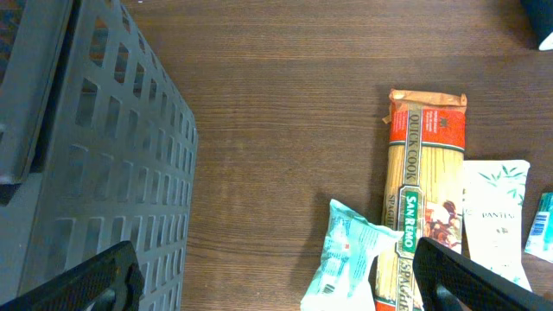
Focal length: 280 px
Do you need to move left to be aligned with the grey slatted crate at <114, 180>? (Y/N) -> Y.
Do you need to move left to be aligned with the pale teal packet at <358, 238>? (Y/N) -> N.
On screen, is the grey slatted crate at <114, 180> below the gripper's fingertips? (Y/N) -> N.
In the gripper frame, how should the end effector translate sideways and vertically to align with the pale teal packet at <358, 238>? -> 0.089 m right, 0.145 m down.
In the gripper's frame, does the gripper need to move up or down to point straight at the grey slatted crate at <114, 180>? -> Down.
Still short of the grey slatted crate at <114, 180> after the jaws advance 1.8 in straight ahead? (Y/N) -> Y.
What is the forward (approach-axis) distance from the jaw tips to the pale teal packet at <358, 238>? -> 0.166 m forward.
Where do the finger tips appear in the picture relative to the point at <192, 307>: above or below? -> Above.
